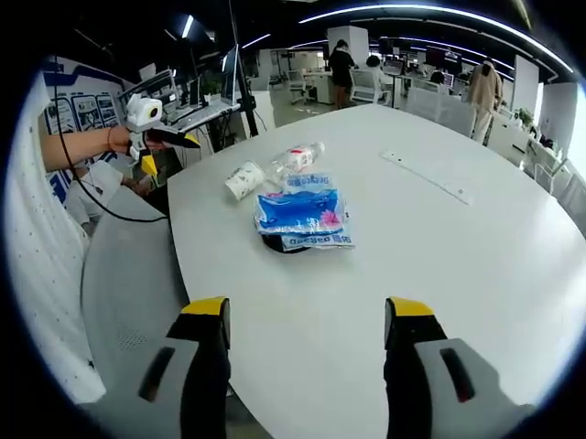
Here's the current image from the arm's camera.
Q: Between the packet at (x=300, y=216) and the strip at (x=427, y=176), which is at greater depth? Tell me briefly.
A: The strip is further away.
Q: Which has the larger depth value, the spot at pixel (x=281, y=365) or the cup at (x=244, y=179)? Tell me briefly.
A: The cup at (x=244, y=179) is the farther one.
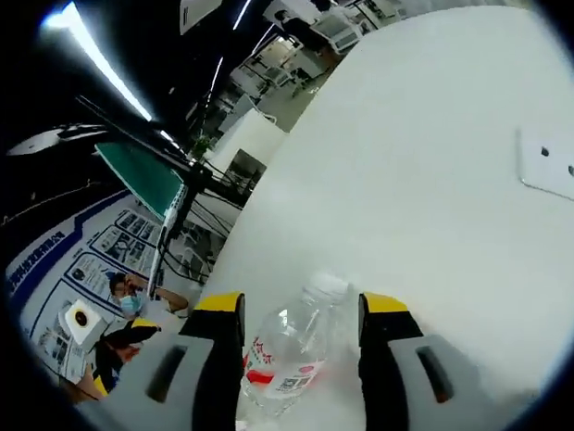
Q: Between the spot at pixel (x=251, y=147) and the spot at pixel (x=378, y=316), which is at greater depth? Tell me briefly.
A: The spot at pixel (x=251, y=147) is further away.
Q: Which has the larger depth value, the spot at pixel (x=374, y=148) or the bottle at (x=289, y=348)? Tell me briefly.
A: The spot at pixel (x=374, y=148) is the farther one.
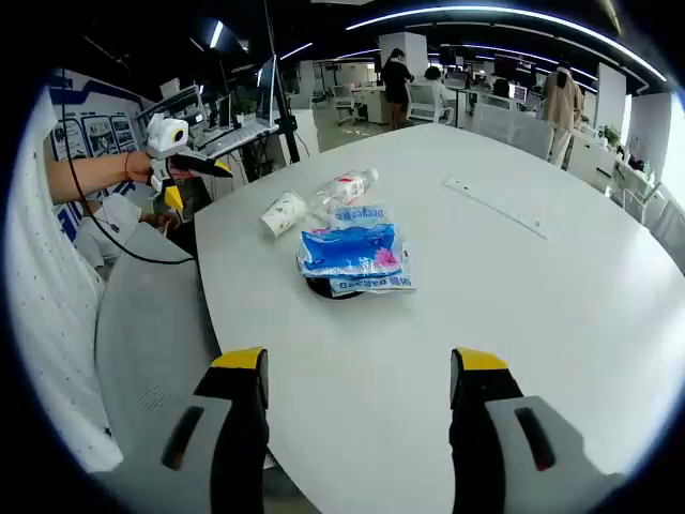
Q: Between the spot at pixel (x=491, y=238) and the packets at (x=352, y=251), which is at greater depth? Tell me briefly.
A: The spot at pixel (x=491, y=238) is further away.
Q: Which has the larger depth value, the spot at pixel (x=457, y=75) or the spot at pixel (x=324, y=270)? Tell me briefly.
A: The spot at pixel (x=457, y=75) is the farther one.
